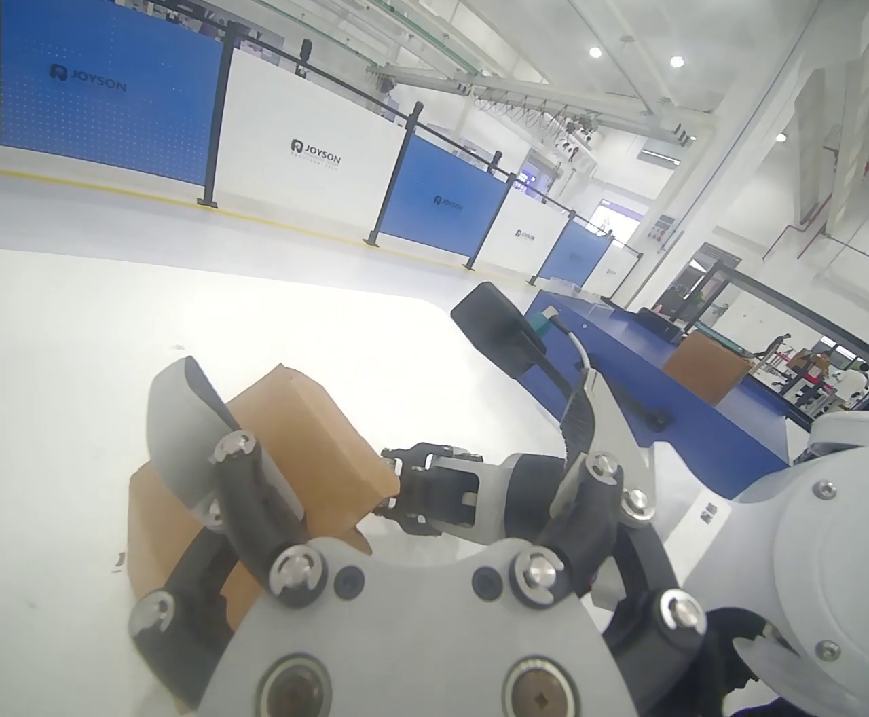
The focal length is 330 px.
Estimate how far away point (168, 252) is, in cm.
179.0
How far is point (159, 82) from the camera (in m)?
1.936
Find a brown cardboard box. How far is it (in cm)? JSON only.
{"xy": [701, 364], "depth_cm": 44.5}
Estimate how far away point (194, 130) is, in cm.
221.0
